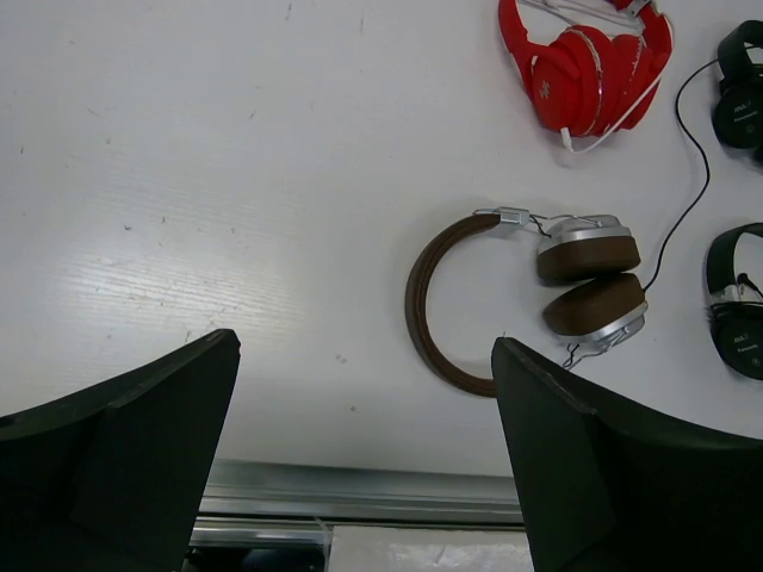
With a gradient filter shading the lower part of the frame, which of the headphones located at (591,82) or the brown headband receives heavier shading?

The brown headband

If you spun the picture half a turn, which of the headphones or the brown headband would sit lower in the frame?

The headphones

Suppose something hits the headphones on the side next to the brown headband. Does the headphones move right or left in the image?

Right

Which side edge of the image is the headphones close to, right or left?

Right

